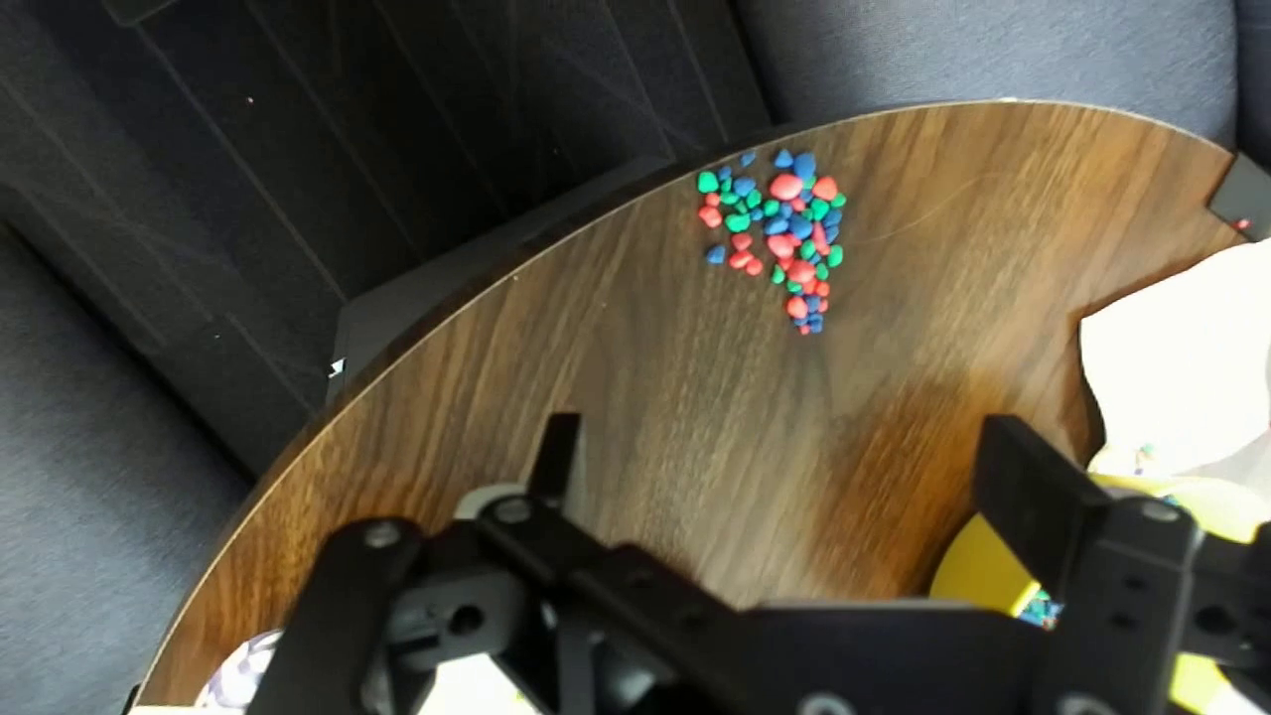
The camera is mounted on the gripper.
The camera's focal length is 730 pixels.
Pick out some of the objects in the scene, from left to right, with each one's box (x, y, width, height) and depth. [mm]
- gray cushioned seat: [738, 0, 498, 145]; 1081 mm
- yellow bowl: [930, 475, 341, 238]; 319 mm
- white paper towel: [1080, 240, 191, 235]; 357 mm

